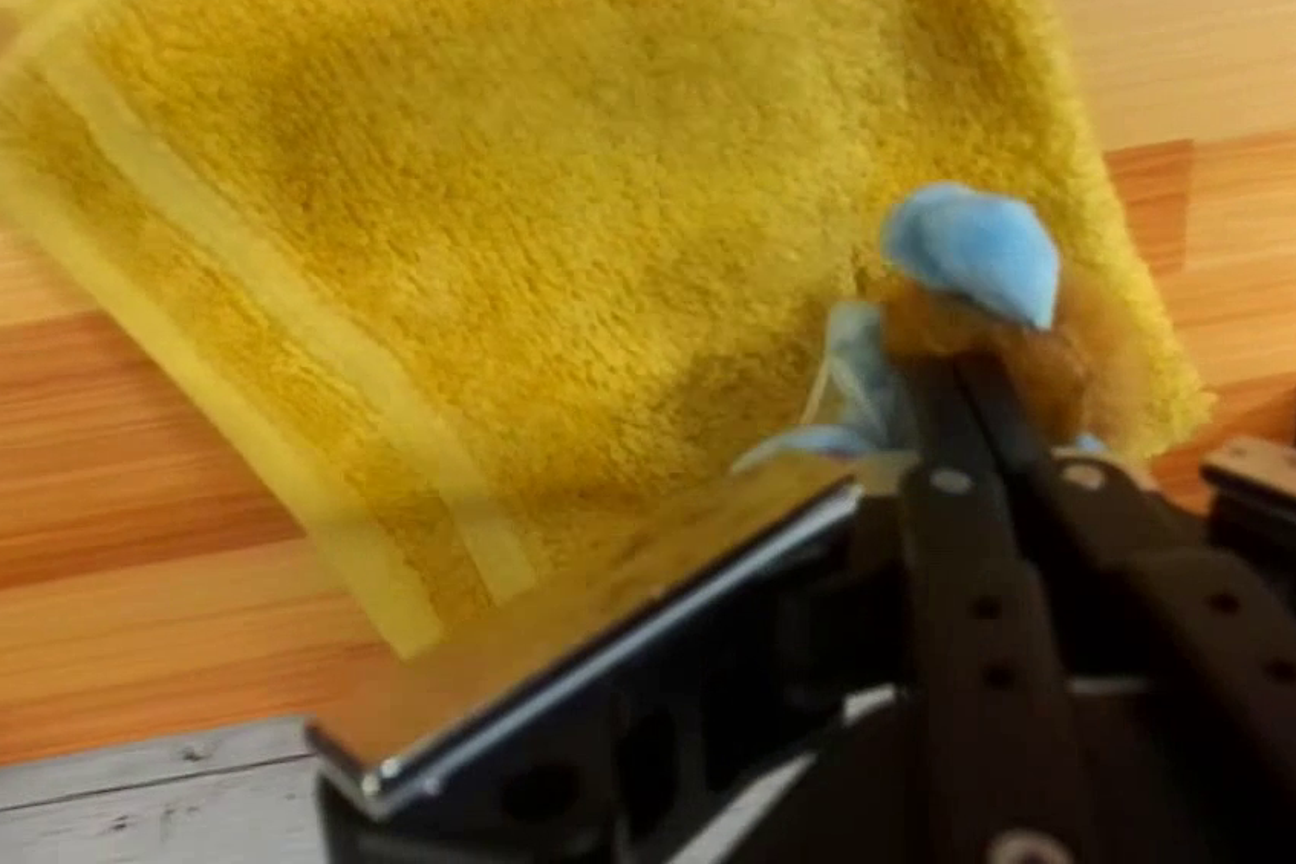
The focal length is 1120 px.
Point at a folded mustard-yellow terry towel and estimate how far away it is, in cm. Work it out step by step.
Location: (631, 147)
Endpoints: (78, 287), (1055, 23)
Apparent size = sqrt((1055 - 78)^2 + (287 - 23)^2) = 1012 px
Actual size: about 18.0 cm
Depth = focal length * actual size / apparent size = 1120 * 18.0 / 1012 = 19.9 cm
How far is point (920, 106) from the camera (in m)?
0.202
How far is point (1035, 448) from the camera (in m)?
0.138
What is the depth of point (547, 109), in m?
0.194
